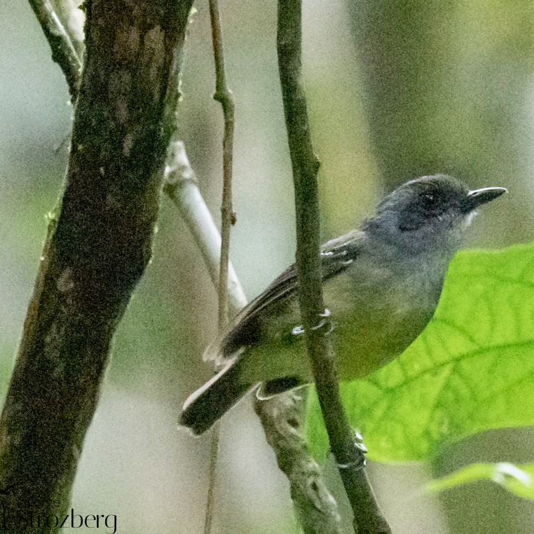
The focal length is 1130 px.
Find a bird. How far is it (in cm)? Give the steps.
Pixel: (355, 298)
Edge pixels: (181, 424), (504, 188)
Span in pixels = sqrt((504 - 181)^2 + (424 - 188)^2) = 400 px
Physical span ≈ 10.7 cm
Distance from the camera = focal length * physical span / span in pixels = 1130 * 10.7 / 400 = 30.2 cm
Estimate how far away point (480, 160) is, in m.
0.36
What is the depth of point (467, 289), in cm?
21.4
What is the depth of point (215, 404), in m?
0.31
